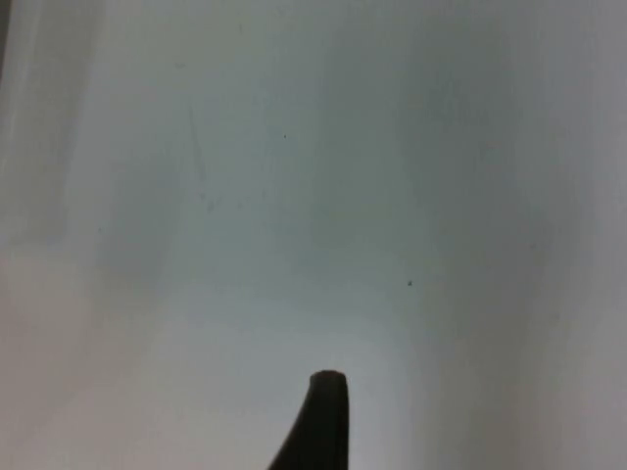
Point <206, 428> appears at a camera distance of 12.5 in.
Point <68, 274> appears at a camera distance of 12.9 in.
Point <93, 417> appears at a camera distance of 12.8 in.
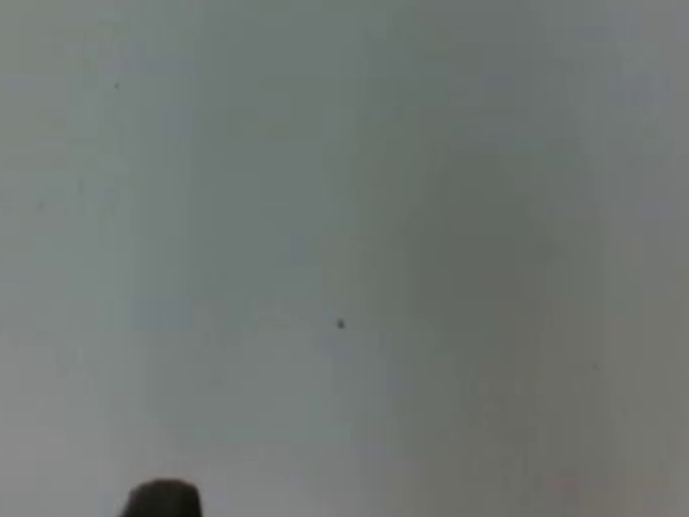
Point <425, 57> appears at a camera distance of 14.7 in.
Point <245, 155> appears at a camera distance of 14.5 in.
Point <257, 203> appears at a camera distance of 14.4 in.
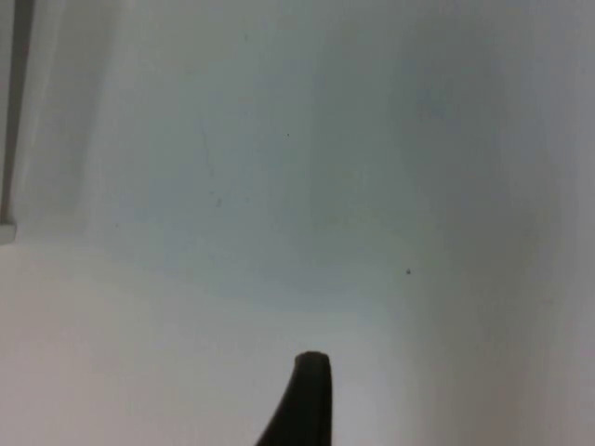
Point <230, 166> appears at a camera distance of 12.7 in.
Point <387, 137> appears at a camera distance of 12.2 in.
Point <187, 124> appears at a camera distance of 12.8 in.
